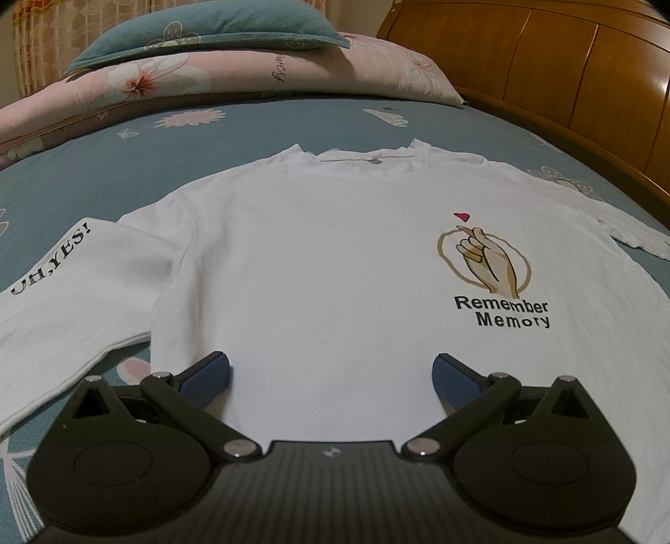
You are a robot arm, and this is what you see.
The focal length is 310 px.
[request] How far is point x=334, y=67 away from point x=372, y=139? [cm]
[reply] 40.3
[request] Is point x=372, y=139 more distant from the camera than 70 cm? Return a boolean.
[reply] False
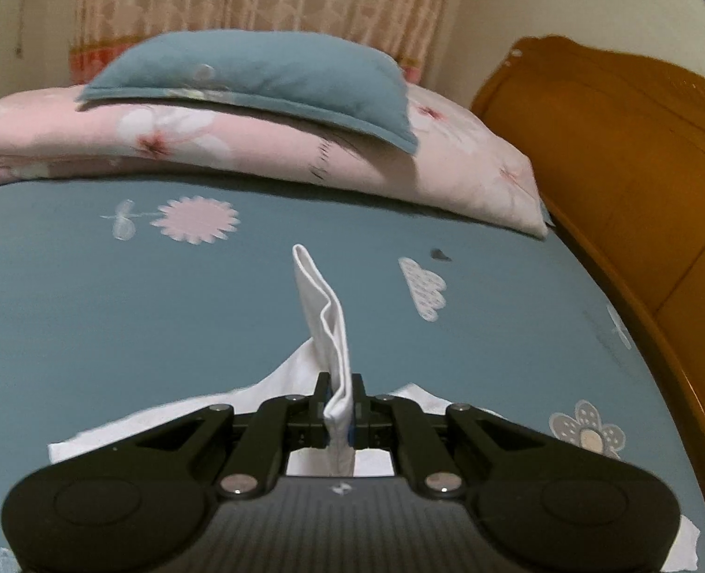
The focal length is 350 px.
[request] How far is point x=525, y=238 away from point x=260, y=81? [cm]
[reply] 69.2
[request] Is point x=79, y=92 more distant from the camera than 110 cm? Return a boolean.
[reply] False
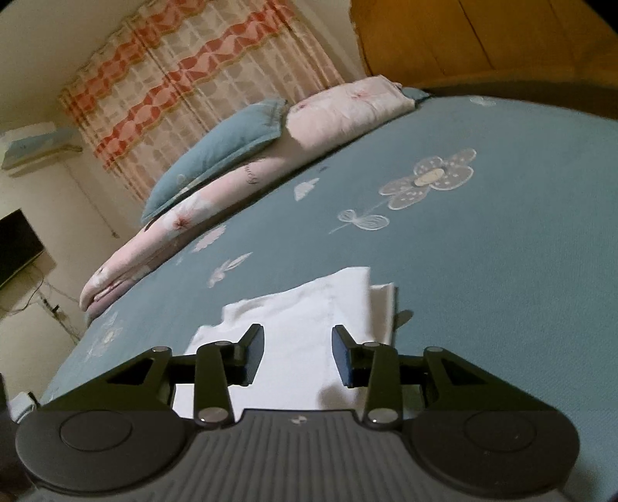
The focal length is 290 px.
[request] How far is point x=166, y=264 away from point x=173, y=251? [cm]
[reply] 8.7
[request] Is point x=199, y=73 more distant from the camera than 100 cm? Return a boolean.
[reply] True
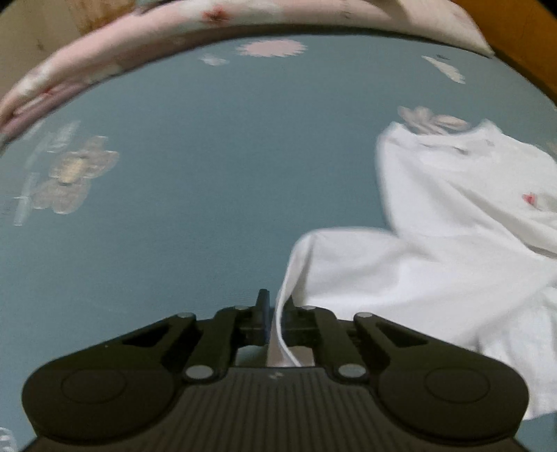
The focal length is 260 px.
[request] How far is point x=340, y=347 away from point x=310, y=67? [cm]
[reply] 46.3
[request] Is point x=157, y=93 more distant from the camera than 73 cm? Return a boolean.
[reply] False
